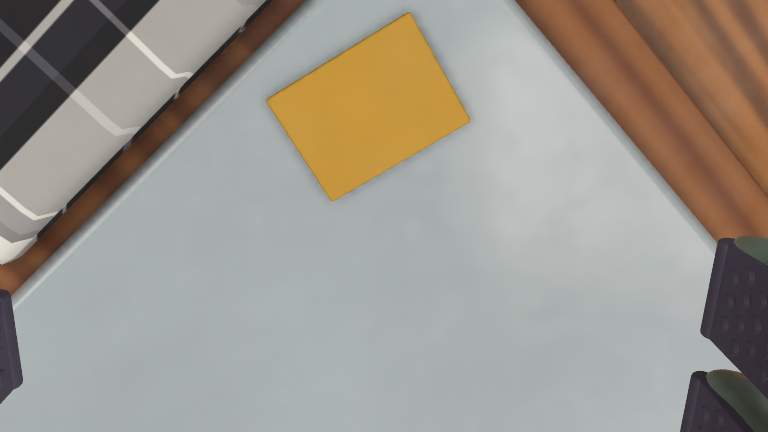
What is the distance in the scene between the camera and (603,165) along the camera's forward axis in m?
0.36

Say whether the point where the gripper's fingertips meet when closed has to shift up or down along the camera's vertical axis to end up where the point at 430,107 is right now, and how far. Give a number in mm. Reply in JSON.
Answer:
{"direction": "up", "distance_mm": 75}

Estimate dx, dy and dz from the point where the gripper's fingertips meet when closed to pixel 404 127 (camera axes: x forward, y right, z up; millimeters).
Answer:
(219, 14, 65)

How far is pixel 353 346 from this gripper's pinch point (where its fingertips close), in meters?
0.27

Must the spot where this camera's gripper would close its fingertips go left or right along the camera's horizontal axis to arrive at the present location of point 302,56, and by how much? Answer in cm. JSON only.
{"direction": "left", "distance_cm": 3.4}

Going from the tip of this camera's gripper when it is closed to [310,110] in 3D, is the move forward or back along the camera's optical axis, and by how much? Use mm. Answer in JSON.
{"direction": "forward", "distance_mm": 215}

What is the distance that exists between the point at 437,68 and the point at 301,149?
76 mm

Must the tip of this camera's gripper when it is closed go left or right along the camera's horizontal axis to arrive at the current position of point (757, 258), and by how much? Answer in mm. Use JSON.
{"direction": "right", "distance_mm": 63}

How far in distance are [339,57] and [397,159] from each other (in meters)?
0.06

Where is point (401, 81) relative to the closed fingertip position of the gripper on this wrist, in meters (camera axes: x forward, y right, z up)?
(0.211, 0.012, 0.086)

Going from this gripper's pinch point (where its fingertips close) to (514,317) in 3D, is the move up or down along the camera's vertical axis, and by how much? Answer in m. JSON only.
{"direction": "down", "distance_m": 0.032}

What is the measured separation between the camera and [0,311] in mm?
121

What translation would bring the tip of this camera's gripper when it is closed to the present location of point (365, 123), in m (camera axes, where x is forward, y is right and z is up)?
(0.218, -0.005, 0.067)

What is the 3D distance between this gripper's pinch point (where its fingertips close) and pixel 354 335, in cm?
26.2

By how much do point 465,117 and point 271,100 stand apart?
0.09 metres

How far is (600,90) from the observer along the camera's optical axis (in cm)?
35.4

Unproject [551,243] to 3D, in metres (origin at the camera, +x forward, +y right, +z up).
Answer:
(0.372, 0.087, -0.014)

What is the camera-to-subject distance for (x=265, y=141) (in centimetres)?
35.1

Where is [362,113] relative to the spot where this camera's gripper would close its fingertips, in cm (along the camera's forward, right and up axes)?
(21.6, -0.6, 7.2)

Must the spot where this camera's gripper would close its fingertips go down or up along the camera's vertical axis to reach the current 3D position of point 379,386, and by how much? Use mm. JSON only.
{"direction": "down", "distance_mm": 72}
